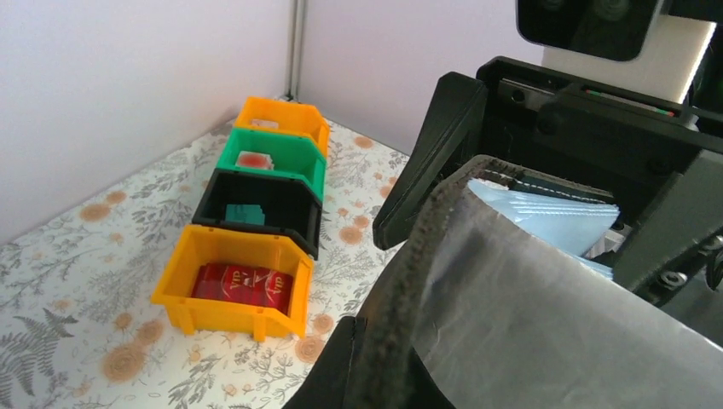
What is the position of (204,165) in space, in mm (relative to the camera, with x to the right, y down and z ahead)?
(-302, -72, 700)

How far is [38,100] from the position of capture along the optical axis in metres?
0.469

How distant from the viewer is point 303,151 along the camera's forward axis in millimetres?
703

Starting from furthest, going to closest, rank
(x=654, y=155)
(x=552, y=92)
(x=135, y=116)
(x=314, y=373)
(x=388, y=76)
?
1. (x=388, y=76)
2. (x=135, y=116)
3. (x=552, y=92)
4. (x=654, y=155)
5. (x=314, y=373)

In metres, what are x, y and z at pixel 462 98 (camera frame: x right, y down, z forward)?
(0.041, -0.043, 0.151)

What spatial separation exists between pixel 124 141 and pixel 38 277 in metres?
0.240

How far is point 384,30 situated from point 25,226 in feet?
2.363

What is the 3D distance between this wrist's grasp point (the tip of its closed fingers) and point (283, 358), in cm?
42.4

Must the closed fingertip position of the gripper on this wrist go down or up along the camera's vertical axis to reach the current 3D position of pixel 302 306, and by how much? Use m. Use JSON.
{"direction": "down", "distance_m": 0.102}

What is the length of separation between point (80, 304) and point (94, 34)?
35.9cm

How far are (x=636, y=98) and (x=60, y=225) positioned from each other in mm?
696

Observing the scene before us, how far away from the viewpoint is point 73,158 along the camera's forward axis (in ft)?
1.788

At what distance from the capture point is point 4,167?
470 millimetres

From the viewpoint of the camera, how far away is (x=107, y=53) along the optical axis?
1.699 ft

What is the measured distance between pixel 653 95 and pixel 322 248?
0.521 m

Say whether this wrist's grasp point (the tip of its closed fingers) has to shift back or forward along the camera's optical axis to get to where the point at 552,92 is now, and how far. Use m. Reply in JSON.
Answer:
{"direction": "forward", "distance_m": 0.056}

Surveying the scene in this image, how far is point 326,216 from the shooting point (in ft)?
2.184

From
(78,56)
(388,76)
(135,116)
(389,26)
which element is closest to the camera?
(78,56)

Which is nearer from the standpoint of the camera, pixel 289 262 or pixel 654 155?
pixel 654 155

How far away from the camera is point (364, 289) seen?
0.571 m

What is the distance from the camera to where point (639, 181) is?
5.29 inches

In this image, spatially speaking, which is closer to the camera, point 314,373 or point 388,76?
point 314,373

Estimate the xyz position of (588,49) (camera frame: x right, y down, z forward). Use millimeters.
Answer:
(81, -55, 131)

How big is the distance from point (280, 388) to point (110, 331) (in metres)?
0.223

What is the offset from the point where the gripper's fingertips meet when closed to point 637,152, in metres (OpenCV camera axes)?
(0.095, -0.053, 0.034)

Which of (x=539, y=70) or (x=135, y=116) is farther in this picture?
(x=135, y=116)

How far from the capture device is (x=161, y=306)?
489mm
